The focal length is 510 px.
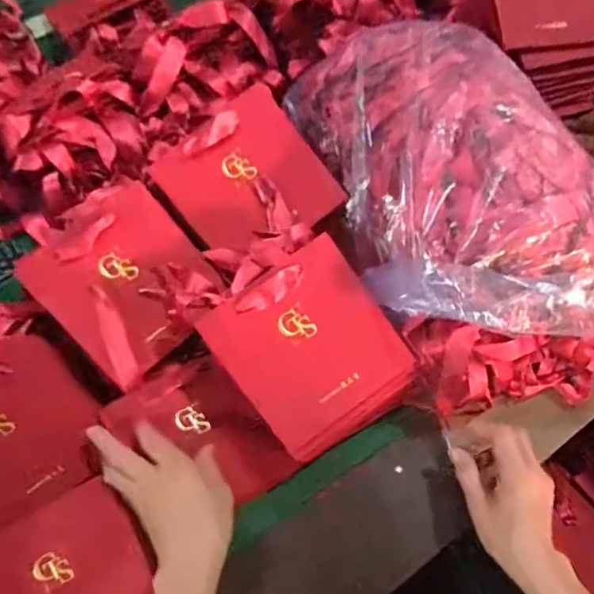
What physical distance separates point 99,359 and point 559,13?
0.63 meters

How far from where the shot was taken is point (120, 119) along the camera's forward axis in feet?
2.01

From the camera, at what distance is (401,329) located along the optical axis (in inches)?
18.09

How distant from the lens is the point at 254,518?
479mm

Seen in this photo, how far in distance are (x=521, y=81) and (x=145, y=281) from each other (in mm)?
411

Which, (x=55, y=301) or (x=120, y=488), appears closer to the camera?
(x=120, y=488)

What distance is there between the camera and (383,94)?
528mm

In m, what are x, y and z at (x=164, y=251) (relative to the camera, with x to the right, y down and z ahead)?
(-0.123, -0.036, 0.516)

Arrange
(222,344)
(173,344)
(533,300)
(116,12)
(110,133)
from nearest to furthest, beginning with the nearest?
(533,300) < (222,344) < (173,344) < (110,133) < (116,12)

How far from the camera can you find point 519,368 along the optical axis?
0.48m

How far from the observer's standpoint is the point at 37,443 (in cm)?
47.7

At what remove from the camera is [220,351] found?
44.6 centimetres

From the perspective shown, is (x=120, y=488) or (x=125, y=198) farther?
(x=125, y=198)

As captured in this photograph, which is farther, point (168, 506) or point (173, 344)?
point (173, 344)

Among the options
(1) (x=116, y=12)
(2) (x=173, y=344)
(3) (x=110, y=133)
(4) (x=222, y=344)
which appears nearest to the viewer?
(4) (x=222, y=344)

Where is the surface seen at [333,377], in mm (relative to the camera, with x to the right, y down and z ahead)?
(33, 74, 445)

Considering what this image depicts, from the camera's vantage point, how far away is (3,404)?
0.47m

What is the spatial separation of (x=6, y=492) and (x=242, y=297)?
274 mm

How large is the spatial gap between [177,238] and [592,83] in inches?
21.10

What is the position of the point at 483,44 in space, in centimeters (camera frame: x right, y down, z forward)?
(18.6, -24.1, 54.1)

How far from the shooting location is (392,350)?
448 mm

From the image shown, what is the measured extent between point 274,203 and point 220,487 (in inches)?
10.74

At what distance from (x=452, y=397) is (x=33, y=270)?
38.3 cm
